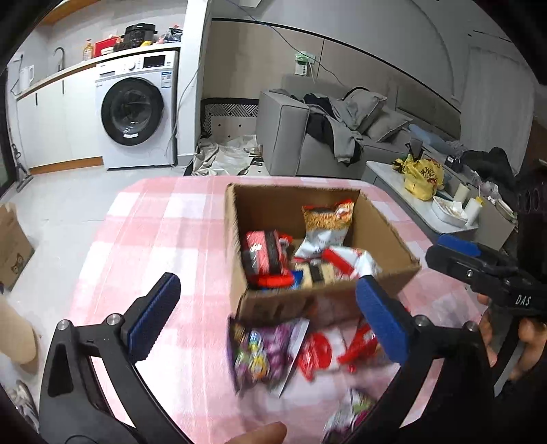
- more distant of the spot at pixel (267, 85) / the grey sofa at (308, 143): The spot at pixel (267, 85)
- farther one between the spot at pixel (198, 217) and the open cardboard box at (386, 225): The spot at pixel (198, 217)
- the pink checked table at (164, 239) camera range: 1.2 ft
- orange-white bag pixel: (328, 219)
